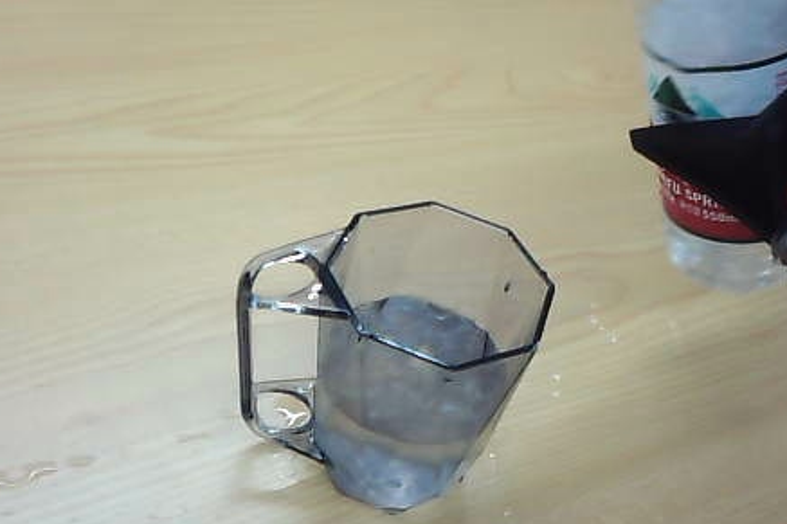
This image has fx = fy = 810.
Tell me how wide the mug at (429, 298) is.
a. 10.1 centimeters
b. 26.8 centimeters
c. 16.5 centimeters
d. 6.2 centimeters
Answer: a
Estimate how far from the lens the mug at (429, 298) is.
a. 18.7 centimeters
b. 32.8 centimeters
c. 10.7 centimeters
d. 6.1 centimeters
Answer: b
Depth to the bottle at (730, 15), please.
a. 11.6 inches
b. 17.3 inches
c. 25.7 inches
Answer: a
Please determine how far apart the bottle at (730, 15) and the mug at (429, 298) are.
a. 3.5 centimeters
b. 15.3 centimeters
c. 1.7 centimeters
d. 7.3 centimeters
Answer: b
